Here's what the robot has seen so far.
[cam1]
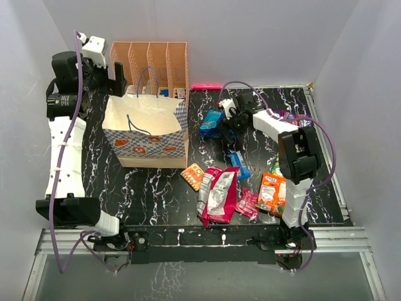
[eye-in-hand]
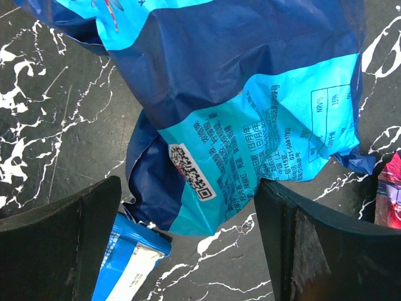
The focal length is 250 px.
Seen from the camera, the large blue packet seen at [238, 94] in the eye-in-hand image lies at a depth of 0.090 m.
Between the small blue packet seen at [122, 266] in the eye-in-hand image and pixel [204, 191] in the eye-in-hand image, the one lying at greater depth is the small blue packet seen at [122, 266] in the eye-in-hand image.
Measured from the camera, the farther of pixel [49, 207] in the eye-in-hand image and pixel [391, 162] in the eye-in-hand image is pixel [391, 162] in the eye-in-hand image.
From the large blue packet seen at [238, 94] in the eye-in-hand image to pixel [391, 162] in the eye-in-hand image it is 0.122 m.
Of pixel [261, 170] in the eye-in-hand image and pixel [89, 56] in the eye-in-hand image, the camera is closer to pixel [261, 170] in the eye-in-hand image.
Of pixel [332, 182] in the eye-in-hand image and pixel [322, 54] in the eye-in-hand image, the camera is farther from pixel [332, 182] in the eye-in-hand image.
